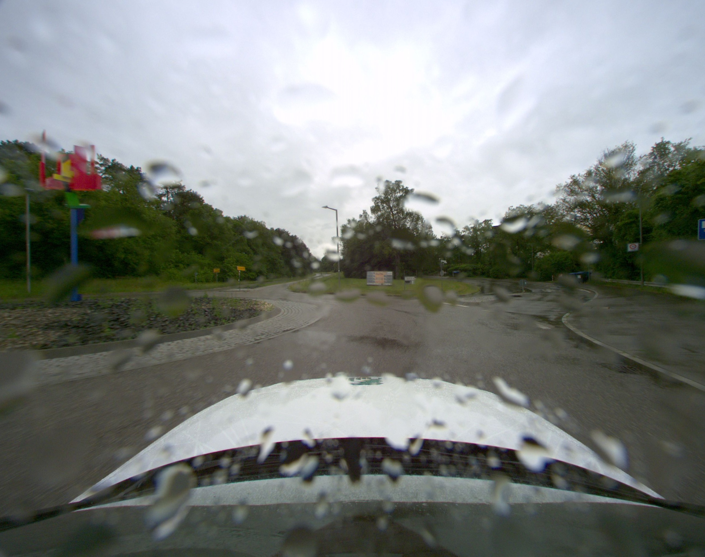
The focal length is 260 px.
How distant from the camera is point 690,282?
50.1 feet

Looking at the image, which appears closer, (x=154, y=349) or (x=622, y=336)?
(x=154, y=349)

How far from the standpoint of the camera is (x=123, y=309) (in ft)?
28.7

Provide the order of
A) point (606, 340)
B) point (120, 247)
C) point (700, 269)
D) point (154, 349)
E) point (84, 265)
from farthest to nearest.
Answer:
point (84, 265) > point (120, 247) > point (700, 269) > point (606, 340) > point (154, 349)

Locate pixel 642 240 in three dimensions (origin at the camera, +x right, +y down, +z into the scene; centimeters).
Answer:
(2553, -323, 2364)

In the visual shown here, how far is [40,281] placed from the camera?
2488cm

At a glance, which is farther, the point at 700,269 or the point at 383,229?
the point at 383,229

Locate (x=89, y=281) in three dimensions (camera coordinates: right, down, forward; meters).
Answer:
(-29.22, 0.47, 28.76)

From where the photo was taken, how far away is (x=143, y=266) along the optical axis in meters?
38.0

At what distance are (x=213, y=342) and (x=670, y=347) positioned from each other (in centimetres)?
969

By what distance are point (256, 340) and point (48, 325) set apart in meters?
5.60

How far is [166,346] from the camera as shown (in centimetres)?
583

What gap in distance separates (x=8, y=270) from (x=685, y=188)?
5138 cm

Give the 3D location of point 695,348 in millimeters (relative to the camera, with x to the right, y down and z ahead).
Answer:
(6550, 1365, 5112)

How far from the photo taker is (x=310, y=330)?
7.31 metres

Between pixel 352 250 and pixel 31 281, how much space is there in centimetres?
5368

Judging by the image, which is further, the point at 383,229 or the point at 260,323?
the point at 383,229

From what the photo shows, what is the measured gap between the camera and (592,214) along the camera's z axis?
100ft

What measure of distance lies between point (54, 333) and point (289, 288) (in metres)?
26.0

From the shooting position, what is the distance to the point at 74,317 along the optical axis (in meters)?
7.93

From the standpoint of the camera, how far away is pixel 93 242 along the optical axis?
25049 millimetres

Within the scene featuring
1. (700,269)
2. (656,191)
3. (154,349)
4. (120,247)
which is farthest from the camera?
(120,247)

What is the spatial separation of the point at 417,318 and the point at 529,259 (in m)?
55.3
